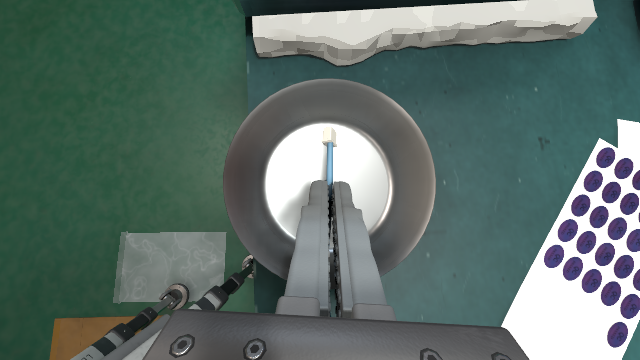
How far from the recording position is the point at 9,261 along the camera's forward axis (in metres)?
0.989

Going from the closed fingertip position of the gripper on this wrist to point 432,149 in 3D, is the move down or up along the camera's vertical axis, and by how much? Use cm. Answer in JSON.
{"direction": "up", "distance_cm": 3.3}

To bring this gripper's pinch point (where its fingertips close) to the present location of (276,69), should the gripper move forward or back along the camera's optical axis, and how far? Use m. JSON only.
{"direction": "forward", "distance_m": 0.038}

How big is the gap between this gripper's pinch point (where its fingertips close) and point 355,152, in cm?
4.6

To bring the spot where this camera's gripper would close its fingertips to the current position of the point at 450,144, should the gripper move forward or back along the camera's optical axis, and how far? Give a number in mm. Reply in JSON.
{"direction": "forward", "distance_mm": 30}

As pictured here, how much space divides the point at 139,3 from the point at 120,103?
51.8cm

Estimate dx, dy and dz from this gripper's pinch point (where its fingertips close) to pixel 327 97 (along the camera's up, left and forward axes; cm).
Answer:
(6.9, 0.1, 0.9)

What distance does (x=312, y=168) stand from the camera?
0.193 m

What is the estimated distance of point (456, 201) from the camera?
0.191 metres

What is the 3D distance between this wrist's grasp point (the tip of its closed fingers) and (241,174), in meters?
0.063

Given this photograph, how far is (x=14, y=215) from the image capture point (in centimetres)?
101.7

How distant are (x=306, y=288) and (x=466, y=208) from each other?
16.5cm

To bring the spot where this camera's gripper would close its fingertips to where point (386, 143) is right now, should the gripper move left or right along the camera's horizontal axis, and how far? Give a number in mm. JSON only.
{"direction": "right", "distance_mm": 45}

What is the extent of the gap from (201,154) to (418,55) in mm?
1049

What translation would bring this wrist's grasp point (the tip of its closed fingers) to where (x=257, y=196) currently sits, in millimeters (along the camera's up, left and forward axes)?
(-4, 54, 15)

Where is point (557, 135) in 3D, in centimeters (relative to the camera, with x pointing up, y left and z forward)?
(3.7, -19.7, 20.0)

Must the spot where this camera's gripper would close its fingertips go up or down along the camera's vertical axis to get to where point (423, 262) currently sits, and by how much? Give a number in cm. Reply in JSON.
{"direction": "down", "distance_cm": 5.5}

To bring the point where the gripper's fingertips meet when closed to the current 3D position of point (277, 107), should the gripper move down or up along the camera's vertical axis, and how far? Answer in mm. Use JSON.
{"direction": "up", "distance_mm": 60}

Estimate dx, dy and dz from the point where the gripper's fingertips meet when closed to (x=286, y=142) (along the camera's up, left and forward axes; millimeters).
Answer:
(39, 34, 28)

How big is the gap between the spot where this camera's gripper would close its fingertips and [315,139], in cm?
5.1
